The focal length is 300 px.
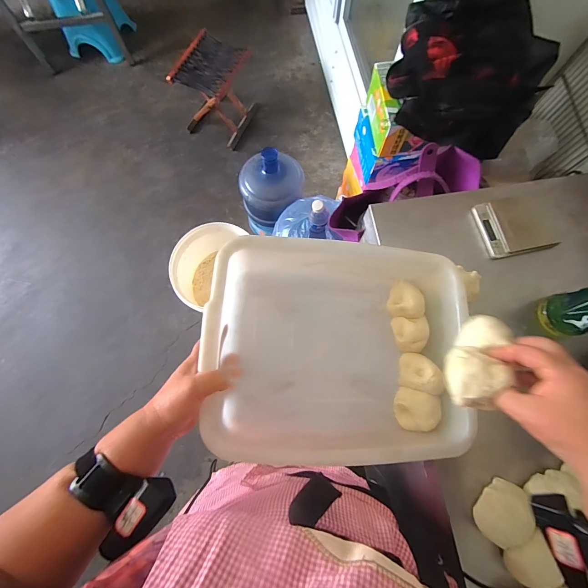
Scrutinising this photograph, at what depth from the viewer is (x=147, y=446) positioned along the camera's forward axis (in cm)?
31.4

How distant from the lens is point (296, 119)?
1606mm

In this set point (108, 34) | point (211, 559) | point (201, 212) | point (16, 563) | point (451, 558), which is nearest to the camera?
point (211, 559)

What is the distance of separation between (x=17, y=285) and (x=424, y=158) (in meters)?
1.70

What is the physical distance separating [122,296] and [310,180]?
1.01 m

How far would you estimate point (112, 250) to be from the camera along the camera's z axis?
4.497ft

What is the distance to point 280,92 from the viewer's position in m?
1.65

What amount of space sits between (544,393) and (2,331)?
1779 mm

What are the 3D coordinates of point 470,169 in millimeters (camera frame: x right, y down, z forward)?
(436, -309, 753)

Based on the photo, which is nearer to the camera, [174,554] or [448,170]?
[174,554]

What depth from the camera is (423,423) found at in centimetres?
42.1

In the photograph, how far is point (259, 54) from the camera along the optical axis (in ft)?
5.57

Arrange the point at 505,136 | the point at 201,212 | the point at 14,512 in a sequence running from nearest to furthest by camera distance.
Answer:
the point at 14,512 → the point at 505,136 → the point at 201,212

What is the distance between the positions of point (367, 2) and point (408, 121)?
813 mm

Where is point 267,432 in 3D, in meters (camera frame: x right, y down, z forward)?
(-0.036, 0.189, 0.415)

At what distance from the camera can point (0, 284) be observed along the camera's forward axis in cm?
137.1

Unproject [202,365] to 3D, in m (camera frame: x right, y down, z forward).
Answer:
(-0.105, 0.082, 0.350)

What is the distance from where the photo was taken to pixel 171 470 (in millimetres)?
1133

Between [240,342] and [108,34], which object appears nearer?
[240,342]

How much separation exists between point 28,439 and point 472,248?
1.76 meters

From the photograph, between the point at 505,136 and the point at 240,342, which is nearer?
the point at 240,342

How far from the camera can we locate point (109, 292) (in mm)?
1340

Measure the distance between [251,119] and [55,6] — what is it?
1.12 m
